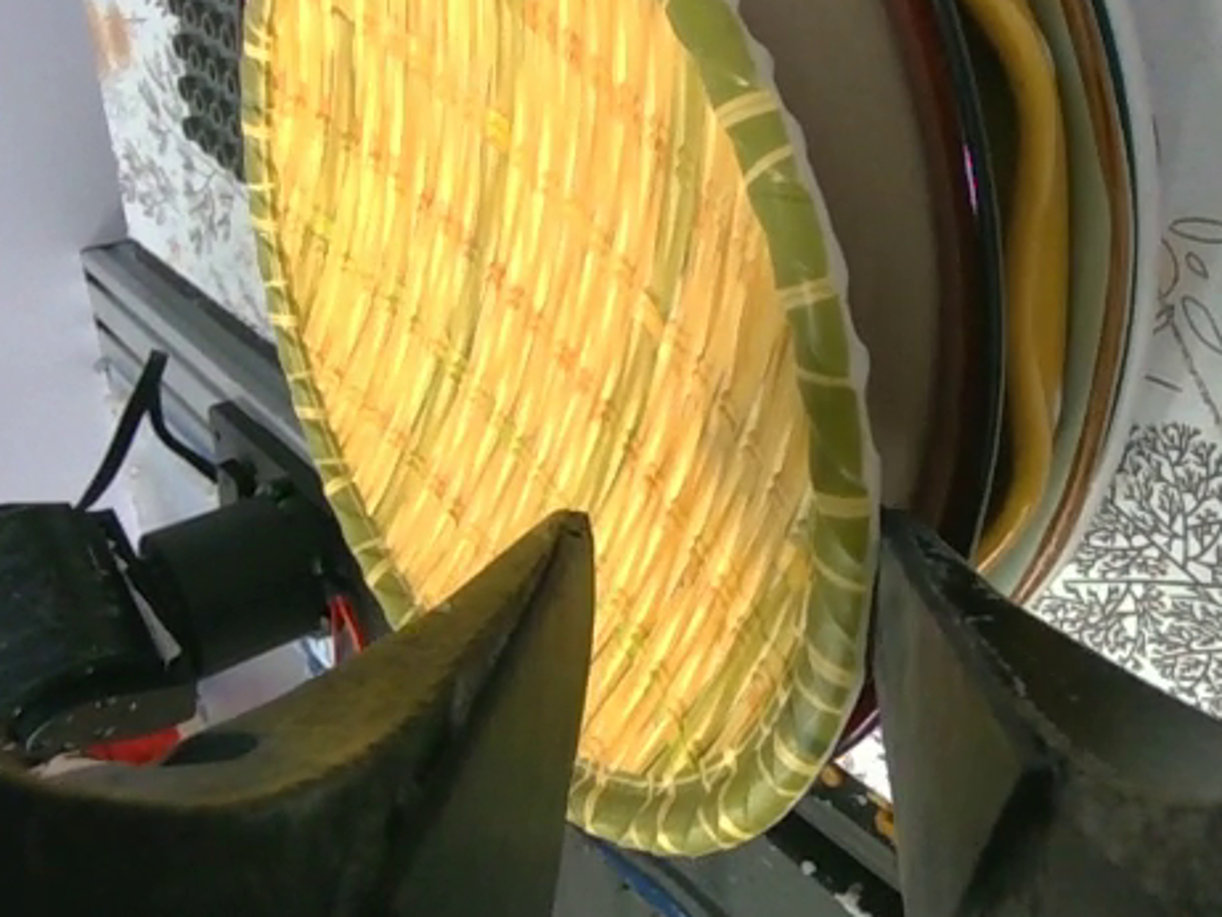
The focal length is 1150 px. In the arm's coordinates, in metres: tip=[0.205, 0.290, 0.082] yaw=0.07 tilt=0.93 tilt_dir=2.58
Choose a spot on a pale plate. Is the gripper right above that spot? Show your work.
Pale plate: pixel (1143, 168)
Where the gripper would land: (777, 510)
Offset right in the picture ≈ 0.024 m
Offset up in the picture ≈ 0.043 m
Picture right, in the arm's axes = (cos(yaw), sin(yaw)) = (cos(0.07), sin(0.07)) = (0.998, 0.070)
Picture up, in the arm's axes = (-sin(yaw), cos(yaw)) = (-0.070, 0.998)
Move = offset right × picture right + offset up × picture up = 0.024 × (0.998, 0.070) + 0.043 × (-0.070, 0.998) = (0.021, 0.045) m
New position = tip + move = (0.205, 0.290) + (0.021, 0.045) = (0.226, 0.335) m
Distance to move = √(0.021² + 0.045²) = 0.050 m
Lined up (within 0.02 m)? 0.050 ≥ 0.02, so no
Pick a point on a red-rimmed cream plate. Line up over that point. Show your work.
Red-rimmed cream plate: pixel (844, 64)
Where the gripper would land: (777, 510)
Offset right in the picture ≈ 0.011 m
Offset up in the picture ≈ 0.059 m
Picture right, in the arm's axes = (cos(yaw), sin(yaw)) = (cos(0.07), sin(0.07)) = (0.998, 0.070)
Picture up, in the arm's axes = (-sin(yaw), cos(yaw)) = (-0.070, 0.998)
Move = offset right × picture right + offset up × picture up = 0.011 × (0.998, 0.070) + 0.059 × (-0.070, 0.998) = (0.007, 0.060) m
New position = tip + move = (0.205, 0.290) + (0.007, 0.060) = (0.212, 0.350) m
Distance to move = √(0.007² + 0.060²) = 0.060 m
Lined up already (within 0.02 m)? 0.060 ≥ 0.02, so no
